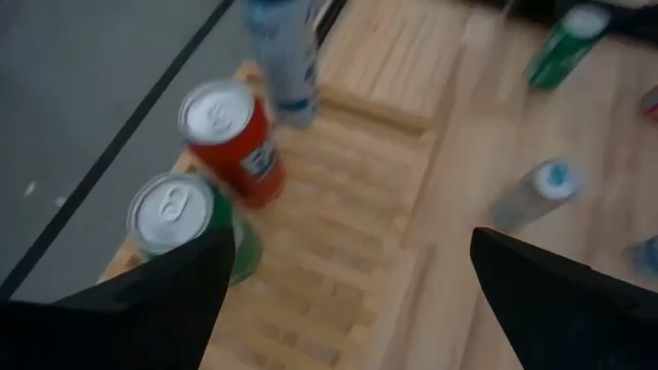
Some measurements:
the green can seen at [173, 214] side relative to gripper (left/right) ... left
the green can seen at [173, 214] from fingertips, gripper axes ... left 4.3 inches; down 1.2 inches; forward 3.7 inches
